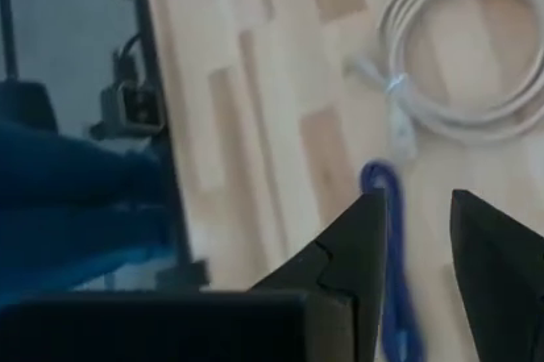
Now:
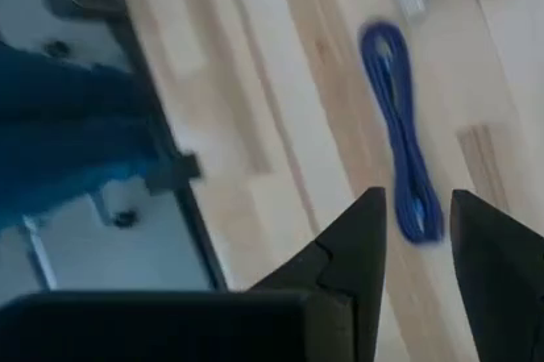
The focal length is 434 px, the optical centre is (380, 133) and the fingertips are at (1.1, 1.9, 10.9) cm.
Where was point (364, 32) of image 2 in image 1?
[364, 169]
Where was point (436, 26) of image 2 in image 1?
[426, 174]
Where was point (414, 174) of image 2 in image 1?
[400, 308]
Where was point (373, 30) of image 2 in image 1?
[372, 167]
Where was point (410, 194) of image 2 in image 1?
[395, 325]
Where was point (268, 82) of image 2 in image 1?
[278, 202]
